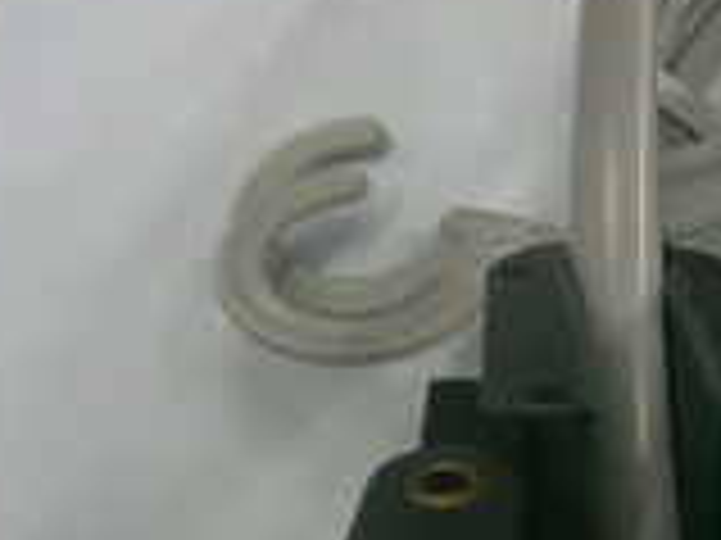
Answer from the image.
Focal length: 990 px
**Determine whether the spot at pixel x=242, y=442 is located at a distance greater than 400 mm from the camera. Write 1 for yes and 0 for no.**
0

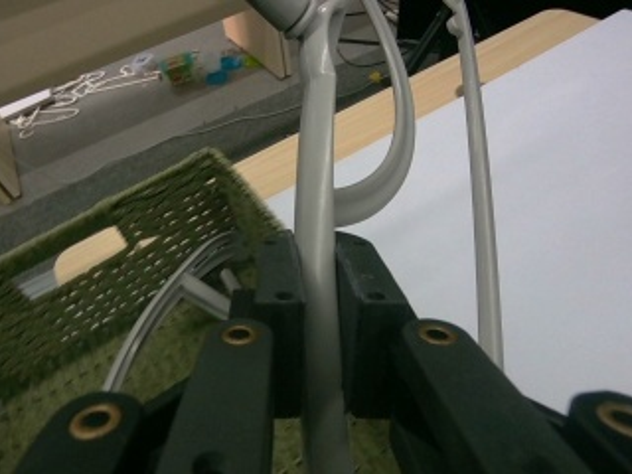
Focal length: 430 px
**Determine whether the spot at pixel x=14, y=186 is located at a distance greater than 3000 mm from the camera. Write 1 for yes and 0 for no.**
0

